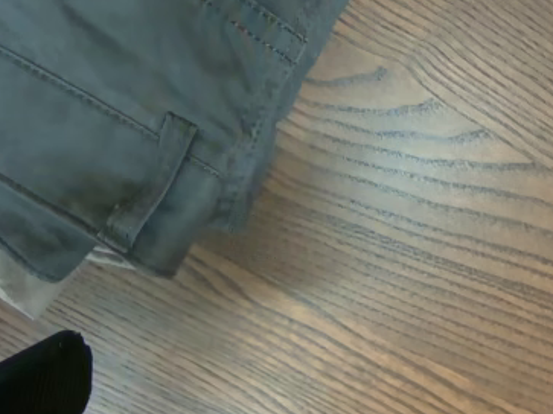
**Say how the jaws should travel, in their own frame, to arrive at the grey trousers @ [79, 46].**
7.7 centimeters to the left, 4.3 centimeters up, 8.7 centimeters forward

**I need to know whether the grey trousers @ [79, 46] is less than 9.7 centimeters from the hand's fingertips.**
nope

